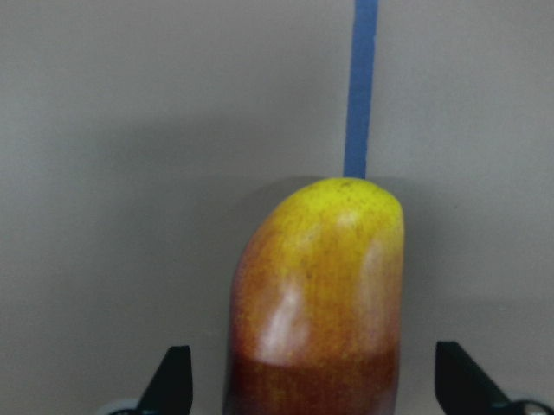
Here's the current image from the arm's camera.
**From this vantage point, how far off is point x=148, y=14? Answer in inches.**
6.3 in

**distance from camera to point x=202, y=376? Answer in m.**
0.178 m

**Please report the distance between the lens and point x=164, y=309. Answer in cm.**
17.4 cm

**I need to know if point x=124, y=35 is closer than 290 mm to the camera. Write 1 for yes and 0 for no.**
1

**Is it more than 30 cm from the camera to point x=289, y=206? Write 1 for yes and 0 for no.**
0

